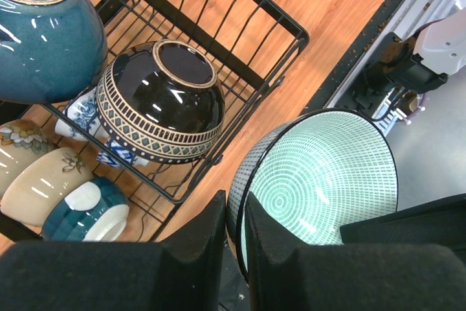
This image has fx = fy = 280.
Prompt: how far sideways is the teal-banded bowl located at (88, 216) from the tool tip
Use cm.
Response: 18.5 cm to the left

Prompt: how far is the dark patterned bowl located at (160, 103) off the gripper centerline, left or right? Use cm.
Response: 5.4 cm to the left

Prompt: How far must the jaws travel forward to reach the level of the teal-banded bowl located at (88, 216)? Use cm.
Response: about 8.3 cm

